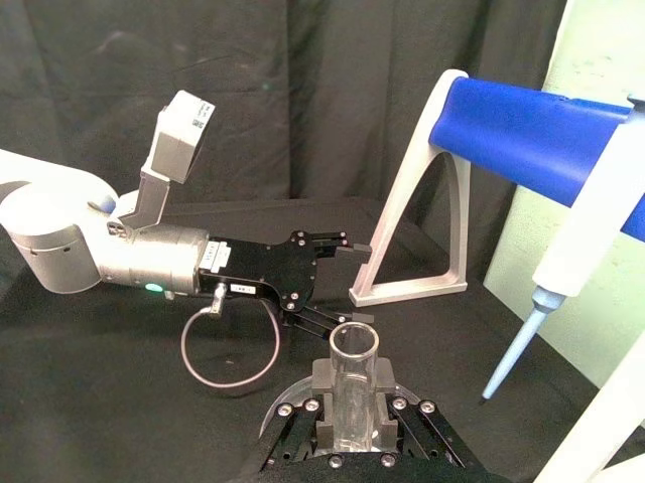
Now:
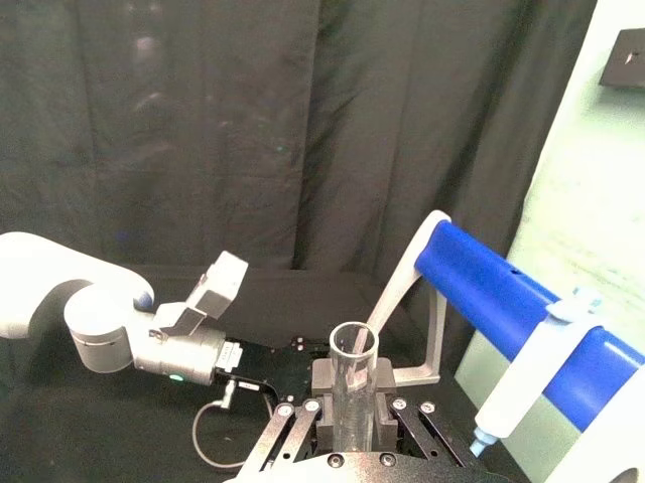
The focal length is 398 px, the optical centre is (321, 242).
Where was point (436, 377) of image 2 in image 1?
[463, 284]
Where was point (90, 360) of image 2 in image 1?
[45, 276]
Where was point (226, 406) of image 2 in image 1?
[216, 311]
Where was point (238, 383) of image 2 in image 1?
[229, 287]
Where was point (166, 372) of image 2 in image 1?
[140, 281]
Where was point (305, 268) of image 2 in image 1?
[304, 197]
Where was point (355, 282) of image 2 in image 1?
[361, 205]
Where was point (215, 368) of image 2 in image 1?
[198, 270]
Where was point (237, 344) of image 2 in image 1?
[224, 243]
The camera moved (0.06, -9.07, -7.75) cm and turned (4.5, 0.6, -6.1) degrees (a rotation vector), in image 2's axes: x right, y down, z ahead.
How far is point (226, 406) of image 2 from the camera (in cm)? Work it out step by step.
Match in image 1: (216, 311)
Lens distortion: small
Corrected for the turn = (216, 311) rotated by (-4.5, -0.6, 6.1) degrees = (201, 332)
Parallax in y = 332 - 406 = -74 px
Pixels from centre = 332 - 242 = 90 px
Depth = (focal length × move down - pixels from centre × move ahead) / parallax = (398 × (-9.07) - 90 × (-7.75)) / (-74) = (-3609.86 - (-697.5)) / (-74) = -2912.36 / (-74) = 39.4 cm
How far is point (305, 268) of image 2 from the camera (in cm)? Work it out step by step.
Match in image 1: (304, 197)
Lens distortion: small
Corrected for the turn = (304, 197) rotated by (-4.5, -0.6, 6.1) degrees = (303, 227)
Parallax in y = 227 - 268 = -41 px
Pixels from centre = 227 - 242 = -15 px
Depth = (focal length × move down - pixels from centre × move ahead) / parallax = (398 × (-9.07) - (-15) × (-7.75)) / (-41) = (-3609.86 - 116.25) / (-41) = -3726.11 / (-41) = 90.9 cm
